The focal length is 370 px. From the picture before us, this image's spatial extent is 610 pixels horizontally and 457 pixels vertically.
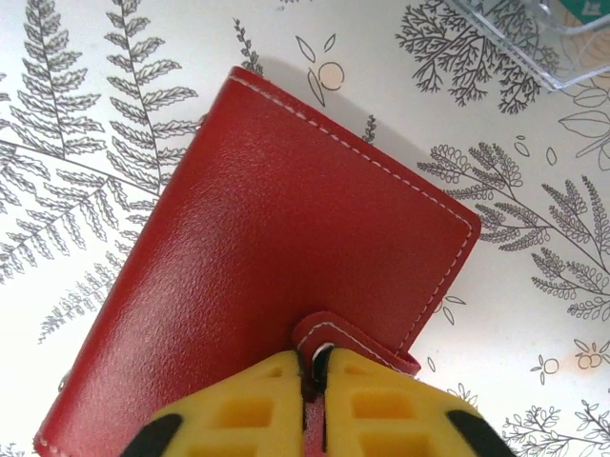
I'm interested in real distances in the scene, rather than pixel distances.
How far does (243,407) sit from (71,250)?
0.216 ft

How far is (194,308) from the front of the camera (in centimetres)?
9.0

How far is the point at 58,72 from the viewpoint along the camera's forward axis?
9.2 cm

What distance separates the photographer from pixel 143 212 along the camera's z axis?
10.0cm

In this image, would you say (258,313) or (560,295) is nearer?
(258,313)

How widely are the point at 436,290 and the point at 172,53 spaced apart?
0.093 m

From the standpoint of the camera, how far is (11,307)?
0.100 metres

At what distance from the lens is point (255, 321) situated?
0.301 feet

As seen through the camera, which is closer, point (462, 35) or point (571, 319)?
point (462, 35)

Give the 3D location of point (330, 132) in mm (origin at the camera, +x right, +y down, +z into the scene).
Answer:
(5, -23, 89)

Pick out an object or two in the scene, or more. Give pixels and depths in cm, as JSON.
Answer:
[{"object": "card holder", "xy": [276, 248], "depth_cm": 9.0}]

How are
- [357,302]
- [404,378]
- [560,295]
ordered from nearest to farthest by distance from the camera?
[404,378] → [357,302] → [560,295]

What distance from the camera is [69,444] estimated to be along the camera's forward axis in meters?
0.091

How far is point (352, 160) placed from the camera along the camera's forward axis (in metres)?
0.090

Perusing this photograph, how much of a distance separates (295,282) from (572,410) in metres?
0.116

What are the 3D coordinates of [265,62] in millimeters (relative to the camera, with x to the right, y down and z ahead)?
(-11, -44, 98)

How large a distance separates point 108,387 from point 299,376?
50mm

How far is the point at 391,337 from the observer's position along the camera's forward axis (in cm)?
9.8
